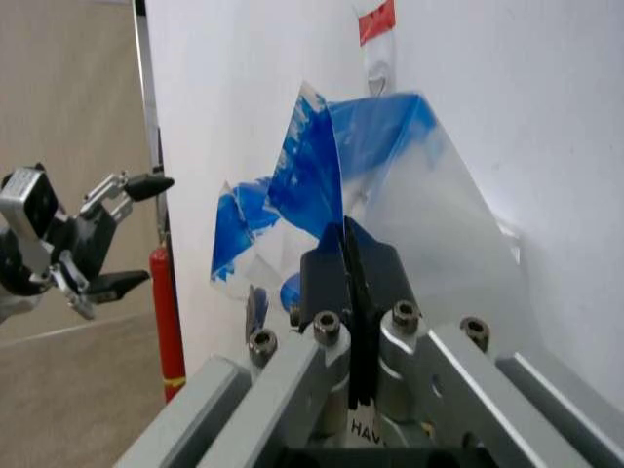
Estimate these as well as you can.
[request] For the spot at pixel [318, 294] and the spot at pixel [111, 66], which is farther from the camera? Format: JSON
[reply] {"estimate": "spot at pixel [111, 66]"}
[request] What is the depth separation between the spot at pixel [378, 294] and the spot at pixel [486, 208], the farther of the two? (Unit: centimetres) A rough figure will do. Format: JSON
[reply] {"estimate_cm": 20}
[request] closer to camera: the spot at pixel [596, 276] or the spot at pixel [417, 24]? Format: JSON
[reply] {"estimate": "spot at pixel [596, 276]"}
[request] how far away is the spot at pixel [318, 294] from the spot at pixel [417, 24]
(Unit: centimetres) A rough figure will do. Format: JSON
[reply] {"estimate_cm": 32}
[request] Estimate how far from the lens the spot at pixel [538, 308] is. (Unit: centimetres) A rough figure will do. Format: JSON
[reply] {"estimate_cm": 28}
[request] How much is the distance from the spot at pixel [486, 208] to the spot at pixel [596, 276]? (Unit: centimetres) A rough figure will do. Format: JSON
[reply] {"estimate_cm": 9}
